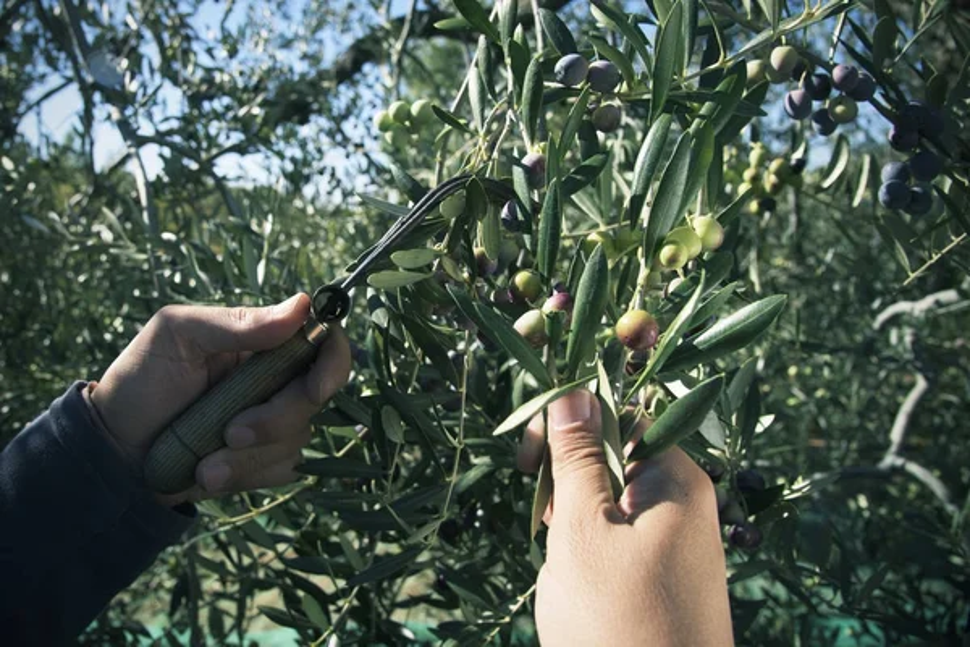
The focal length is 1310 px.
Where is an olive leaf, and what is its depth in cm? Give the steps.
Location: (668, 196)
Endpoints: (647, 261), (689, 131)
Size in pixels = √((689 - 647)² + (261 - 131)²) = 137 px
Real size ≈ 5.1 cm
Distance = focal length · real size / size in pixels = 1310 · 5.1 / 137 = 48.8 cm
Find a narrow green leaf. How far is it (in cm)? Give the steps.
Location: (610, 431)
Endpoints: (600, 361), (618, 498)
Size in pixels = √((618 - 600)² + (498 - 361)²) = 138 px
Real size ≈ 4.9 cm
Distance = focal length · real size / size in pixels = 1310 · 4.9 / 138 = 46.5 cm
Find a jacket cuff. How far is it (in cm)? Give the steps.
Location: (113, 473)
Endpoints: (55, 401), (172, 542)
Size in pixels = √((172 - 55)² + (542 - 401)²) = 183 px
Real size ≈ 8.7 cm
Distance = focal length · real size / size in pixels = 1310 · 8.7 / 183 = 62.3 cm
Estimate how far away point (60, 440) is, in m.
0.621
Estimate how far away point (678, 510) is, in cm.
46.9
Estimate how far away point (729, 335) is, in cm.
47.6
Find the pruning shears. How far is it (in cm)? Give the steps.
Location: (277, 359)
Endpoints: (147, 482), (468, 175)
Size in pixels = √((468 - 147)² + (482 - 175)²) = 444 px
Real size ≈ 19.1 cm
Distance = focal length · real size / size in pixels = 1310 · 19.1 / 444 = 56.4 cm
